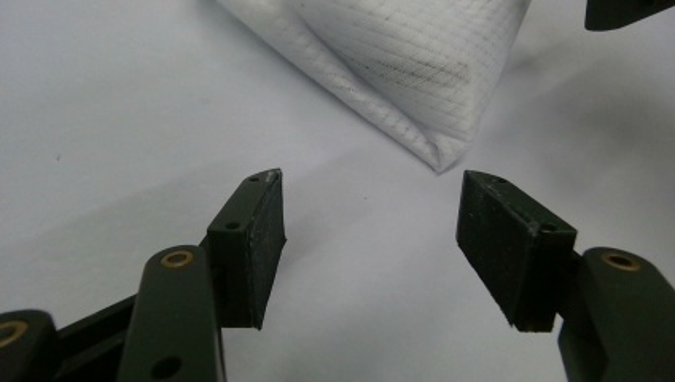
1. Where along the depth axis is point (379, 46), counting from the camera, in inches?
5.9 inches
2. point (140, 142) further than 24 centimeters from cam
No
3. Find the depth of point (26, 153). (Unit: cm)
11.9 centimeters
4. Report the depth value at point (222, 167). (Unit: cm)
13.9 centimeters
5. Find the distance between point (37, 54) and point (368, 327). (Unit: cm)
16.6 centimeters
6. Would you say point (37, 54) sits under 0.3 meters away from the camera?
Yes
